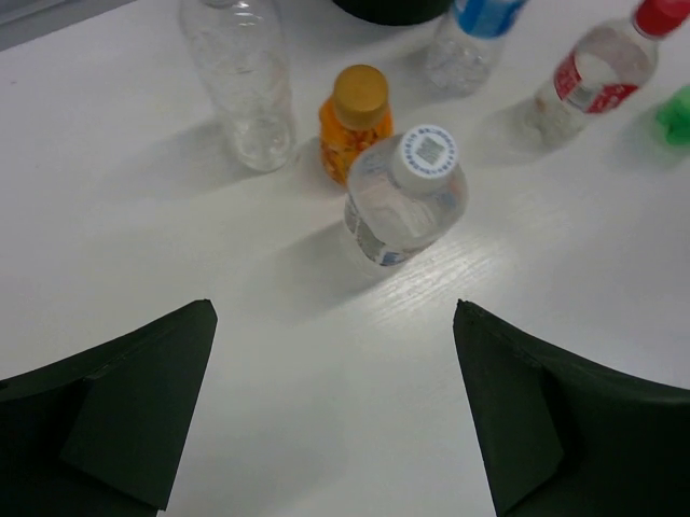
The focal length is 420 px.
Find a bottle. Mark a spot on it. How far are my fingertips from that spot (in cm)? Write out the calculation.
Where the fingertips would meet: at (329, 311), depth ≈ 14.9 cm
Bottle: at (235, 42), depth ≈ 24.8 cm
Ahead = object depth - fingertip depth = 24.8 - 14.9 = 9.9 cm
Right of the fingertips ≈ -6.0 cm
Down from the fingertips ≈ -14.7 cm
Distance = sqrt(ahead^2 + right^2 + down^2) = sqrt(9.9^2 + (-6.0)^2 + (-14.7)^2) = 18.7 cm
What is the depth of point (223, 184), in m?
0.398
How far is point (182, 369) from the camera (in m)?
0.124
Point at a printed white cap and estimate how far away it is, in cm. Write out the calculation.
Pixel: (425, 156)
Edges: (409, 190), (441, 128)
Span in pixels = sqrt((441 - 409)^2 + (190 - 128)^2) = 70 px
Actual span ≈ 3.4 cm
Distance from the camera = focal length * actual span / span in pixels = 420 * 3.4 / 70 = 20.4 cm
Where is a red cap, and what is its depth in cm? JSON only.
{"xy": [652, 24], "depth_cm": 28.1}
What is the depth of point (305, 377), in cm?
36.6
